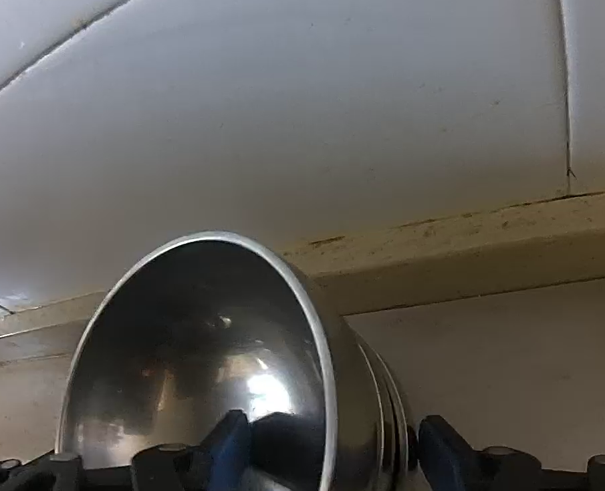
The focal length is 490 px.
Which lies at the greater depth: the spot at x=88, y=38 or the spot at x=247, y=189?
The spot at x=247, y=189
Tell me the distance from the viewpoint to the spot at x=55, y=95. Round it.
0.12 m
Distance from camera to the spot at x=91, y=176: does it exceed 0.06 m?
Yes
